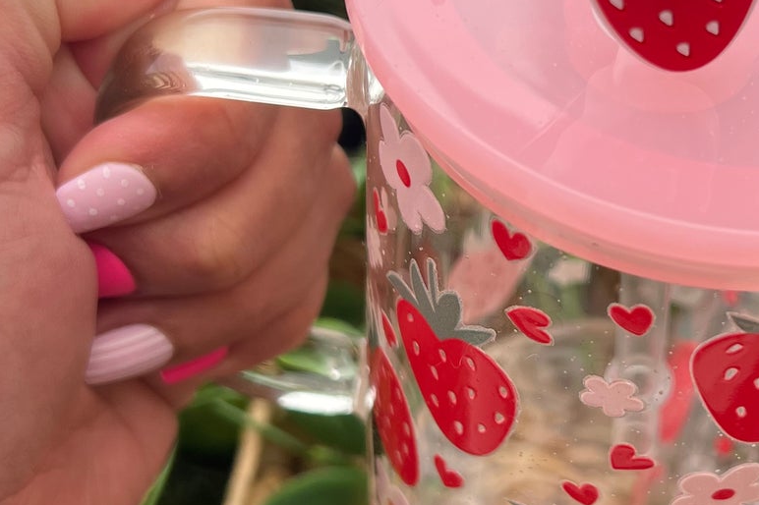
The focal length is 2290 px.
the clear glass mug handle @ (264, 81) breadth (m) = 0.040
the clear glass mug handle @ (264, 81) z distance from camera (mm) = 340
